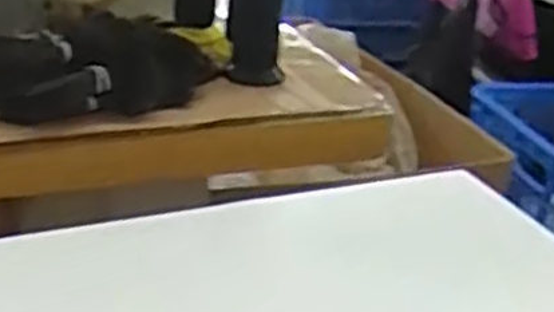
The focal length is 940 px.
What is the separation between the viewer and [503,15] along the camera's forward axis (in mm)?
1493

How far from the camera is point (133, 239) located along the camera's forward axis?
646 mm

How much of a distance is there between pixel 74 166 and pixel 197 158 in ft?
0.342

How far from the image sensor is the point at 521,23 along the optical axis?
1.496 m

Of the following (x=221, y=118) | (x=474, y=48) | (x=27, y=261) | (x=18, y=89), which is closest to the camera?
(x=27, y=261)

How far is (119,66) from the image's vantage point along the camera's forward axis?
76.2cm

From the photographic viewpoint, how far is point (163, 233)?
0.654m

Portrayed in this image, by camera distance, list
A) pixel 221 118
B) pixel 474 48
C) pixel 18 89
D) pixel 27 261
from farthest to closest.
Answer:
pixel 474 48
pixel 221 118
pixel 18 89
pixel 27 261

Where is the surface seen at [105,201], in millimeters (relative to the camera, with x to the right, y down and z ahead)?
(-145, 38, 782)

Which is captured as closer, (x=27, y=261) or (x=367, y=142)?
(x=27, y=261)

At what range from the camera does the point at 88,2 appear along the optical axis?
2.939 feet

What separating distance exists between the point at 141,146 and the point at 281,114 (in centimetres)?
12.8

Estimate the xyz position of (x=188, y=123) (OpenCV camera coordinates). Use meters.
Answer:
(-0.073, -0.026, 0.763)

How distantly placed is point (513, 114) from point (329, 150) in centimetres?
63.3

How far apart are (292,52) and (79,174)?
259 mm

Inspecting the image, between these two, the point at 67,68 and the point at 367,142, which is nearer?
the point at 67,68

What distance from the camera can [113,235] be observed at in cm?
63.8

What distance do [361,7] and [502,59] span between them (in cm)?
41.6

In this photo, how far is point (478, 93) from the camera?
1355mm

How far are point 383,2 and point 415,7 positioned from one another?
0.068m

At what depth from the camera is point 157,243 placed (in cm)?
65.6

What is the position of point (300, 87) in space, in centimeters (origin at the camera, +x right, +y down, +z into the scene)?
(2.2, -6.3, 87.0)

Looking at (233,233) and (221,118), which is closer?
(233,233)
